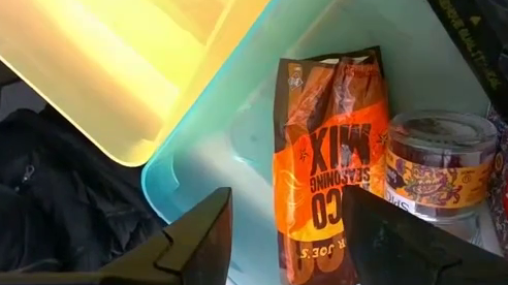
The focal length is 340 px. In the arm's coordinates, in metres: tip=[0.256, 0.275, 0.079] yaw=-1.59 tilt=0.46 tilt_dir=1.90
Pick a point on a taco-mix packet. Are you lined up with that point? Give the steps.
Taco-mix packet: at (331, 170)
Where the gripper would land: (325, 154)
Error right in the image ≈ 0.003 m
Error up in the image ≈ -0.008 m
Image right, in the arm's axes = (cos(yaw), sin(yaw)) = (cos(-1.59), sin(-1.59)) = (-0.019, -1.000)
Image up, in the arm's axes = (-sin(yaw), cos(yaw)) = (1.000, -0.019)
Move = error right × image right + error up × image up = 0.003 × (-0.019, -1.000) + (-0.008) × (1.000, -0.019) = (-0.008, -0.003) m
New position = tip + move = (0.256, 0.275) + (-0.008, -0.003) = (0.248, 0.272) m
Distance to move = √((-0.008)² + (-0.003)²) = 0.009 m
Lined up (within 0.02 m)? 0.009 < 0.02, so yes
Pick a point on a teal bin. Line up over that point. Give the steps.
Teal bin: at (204, 175)
Where the gripper would land: (325, 154)
Error right in the image ≈ -0.089 m
Error up in the image ≈ -0.058 m
Image right, in the arm's axes = (cos(yaw), sin(yaw)) = (cos(-1.59), sin(-1.59)) = (-0.019, -1.000)
Image up, in the arm's axes = (-sin(yaw), cos(yaw)) = (1.000, -0.019)
Move = error right × image right + error up × image up = -0.089 × (-0.019, -1.000) + (-0.058) × (1.000, -0.019) = (-0.056, 0.090) m
New position = tip + move = (0.256, 0.275) + (-0.056, 0.090) = (0.200, 0.365) m
Distance to move = √((-0.056)² + 0.090²) = 0.106 m
Lined up to begin with (within 0.02 m)? 0.106 ≥ 0.02, so no
